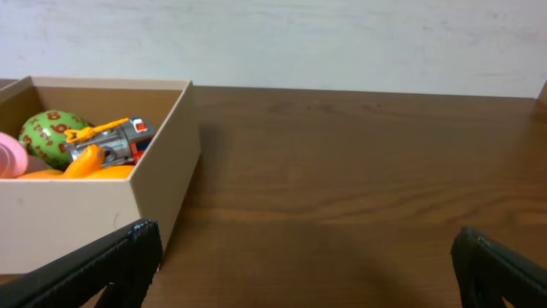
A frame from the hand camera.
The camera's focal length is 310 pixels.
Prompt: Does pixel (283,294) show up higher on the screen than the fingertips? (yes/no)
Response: No

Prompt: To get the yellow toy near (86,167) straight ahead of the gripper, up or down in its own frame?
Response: Down

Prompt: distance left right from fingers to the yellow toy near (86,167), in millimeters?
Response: 197 millimeters left

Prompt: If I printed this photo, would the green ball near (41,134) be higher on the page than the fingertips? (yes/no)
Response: Yes

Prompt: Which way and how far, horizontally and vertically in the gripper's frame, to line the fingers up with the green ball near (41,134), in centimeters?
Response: 27.8 centimeters left, 6.4 centimeters down

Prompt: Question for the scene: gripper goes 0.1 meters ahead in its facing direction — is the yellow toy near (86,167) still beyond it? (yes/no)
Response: Yes

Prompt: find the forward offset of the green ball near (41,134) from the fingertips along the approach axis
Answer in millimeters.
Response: Roughly 220 millimeters

